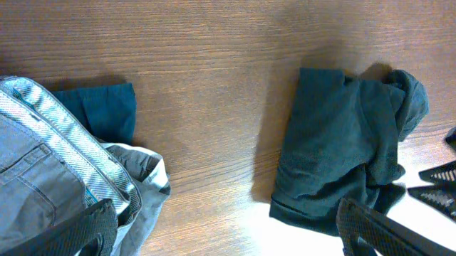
How much further along its pointing direction must the tool tip go to reach the level of the dark green-black garment at [357, 114]? [centimetres]
26.0 cm.
How far forward of the tool tip is the grey garment at [141, 161], along the tool axis? [centimetres]
17.2 cm.
how far in front of the tool tip is the dark cloth at [102, 106], along the approach
[centimetres]
18.6 cm.
So is the dark green-black garment at [357, 114] left of the fingers, or right of them?
Right.
In which direction and by how much should the end effector translate sideways to align with the dark cloth at [102, 106]? [centimetres]
15.0 cm left.
